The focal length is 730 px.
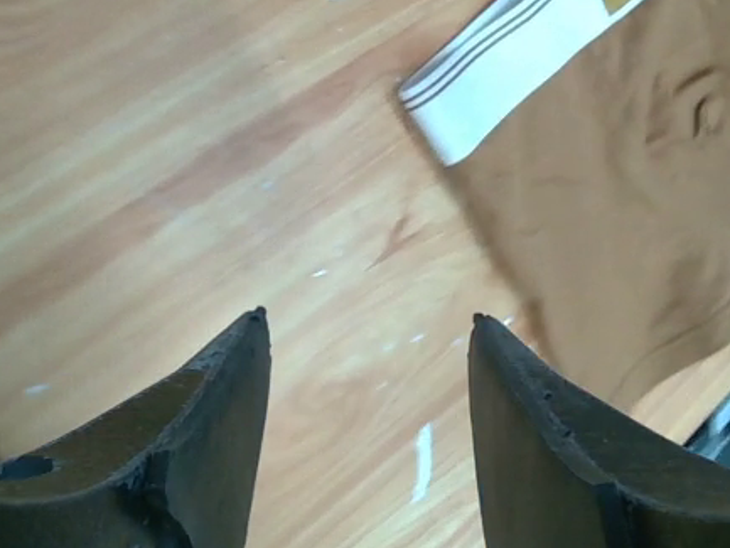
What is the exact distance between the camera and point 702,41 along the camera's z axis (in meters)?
0.37

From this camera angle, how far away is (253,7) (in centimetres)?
25.6

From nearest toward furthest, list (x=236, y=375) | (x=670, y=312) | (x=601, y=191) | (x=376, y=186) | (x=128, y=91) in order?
(x=236, y=375) < (x=128, y=91) < (x=376, y=186) < (x=601, y=191) < (x=670, y=312)

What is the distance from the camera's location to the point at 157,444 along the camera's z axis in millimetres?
83

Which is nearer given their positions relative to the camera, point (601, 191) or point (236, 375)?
point (236, 375)

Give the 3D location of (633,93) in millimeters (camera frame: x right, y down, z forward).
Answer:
(130, -88, 348)

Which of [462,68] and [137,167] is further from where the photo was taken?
[462,68]

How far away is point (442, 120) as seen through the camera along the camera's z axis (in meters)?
0.29

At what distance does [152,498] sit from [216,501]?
29 millimetres

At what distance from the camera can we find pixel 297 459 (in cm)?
29.1

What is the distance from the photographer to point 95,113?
9.31 inches

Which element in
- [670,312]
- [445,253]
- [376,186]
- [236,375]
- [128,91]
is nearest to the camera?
[236,375]

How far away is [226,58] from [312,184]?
0.06 metres

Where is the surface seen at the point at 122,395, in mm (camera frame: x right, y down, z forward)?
(-84, 42, 254)

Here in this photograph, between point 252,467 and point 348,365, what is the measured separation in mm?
166

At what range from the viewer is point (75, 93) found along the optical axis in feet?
0.76

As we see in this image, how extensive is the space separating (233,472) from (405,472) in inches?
8.64

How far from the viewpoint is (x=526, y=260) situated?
0.33 m

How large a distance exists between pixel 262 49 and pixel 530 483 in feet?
0.68

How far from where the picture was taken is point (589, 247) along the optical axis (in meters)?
0.35

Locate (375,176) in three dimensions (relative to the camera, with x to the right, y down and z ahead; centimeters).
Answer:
(0.4, -3.9, 28.9)

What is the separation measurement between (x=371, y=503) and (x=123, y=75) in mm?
195

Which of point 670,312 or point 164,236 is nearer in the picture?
point 164,236
